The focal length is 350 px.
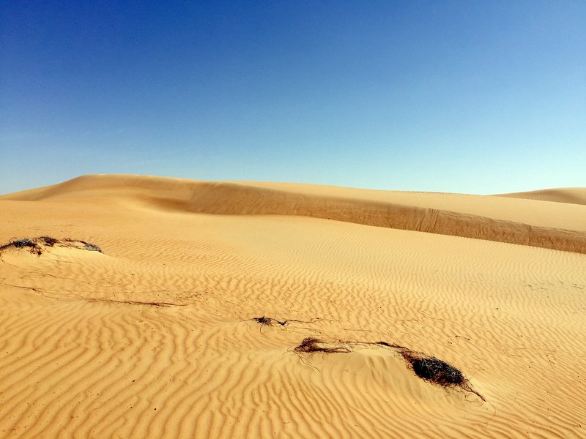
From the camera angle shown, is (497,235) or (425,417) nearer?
(425,417)

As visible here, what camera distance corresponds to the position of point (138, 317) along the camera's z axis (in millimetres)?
6293

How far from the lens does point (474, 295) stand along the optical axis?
37.7 ft

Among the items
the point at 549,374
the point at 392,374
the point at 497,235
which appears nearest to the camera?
the point at 392,374

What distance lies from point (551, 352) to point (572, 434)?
347 centimetres

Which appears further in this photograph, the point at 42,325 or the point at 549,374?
the point at 549,374

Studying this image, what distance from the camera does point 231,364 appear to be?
16.6 feet

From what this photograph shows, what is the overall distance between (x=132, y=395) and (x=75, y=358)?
1195mm

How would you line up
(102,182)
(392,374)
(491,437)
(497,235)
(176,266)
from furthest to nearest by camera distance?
(102,182) → (497,235) → (176,266) → (392,374) → (491,437)

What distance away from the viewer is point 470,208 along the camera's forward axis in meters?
26.2

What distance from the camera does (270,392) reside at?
176 inches

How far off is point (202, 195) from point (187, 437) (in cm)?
3186

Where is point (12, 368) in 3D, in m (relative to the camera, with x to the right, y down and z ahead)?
(-3.43, 1.82, 4.29)

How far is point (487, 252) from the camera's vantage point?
698 inches

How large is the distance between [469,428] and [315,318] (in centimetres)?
388

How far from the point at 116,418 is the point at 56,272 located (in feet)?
19.9

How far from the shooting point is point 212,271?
1086 centimetres

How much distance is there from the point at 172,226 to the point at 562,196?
72122mm

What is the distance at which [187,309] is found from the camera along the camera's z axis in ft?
23.5

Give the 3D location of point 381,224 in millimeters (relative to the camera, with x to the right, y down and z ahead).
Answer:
(6114, 377, 24094)

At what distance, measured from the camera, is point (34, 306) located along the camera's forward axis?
20.1 ft

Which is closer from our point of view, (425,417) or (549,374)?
(425,417)

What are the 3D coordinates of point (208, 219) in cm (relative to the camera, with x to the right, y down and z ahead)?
(-577, -2, 2392)
